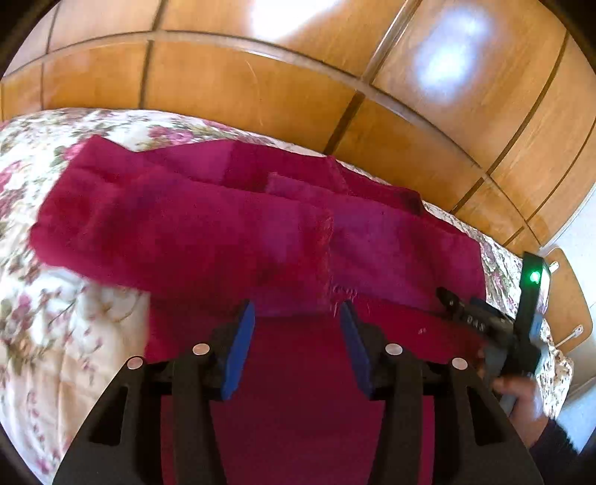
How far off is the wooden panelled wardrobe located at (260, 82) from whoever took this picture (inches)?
12.1in

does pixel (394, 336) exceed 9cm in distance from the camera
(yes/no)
Yes

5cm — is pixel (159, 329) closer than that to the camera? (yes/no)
No

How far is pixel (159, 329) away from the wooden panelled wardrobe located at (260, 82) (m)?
0.375m

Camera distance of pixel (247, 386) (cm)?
11.2cm

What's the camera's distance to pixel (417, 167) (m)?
0.419m

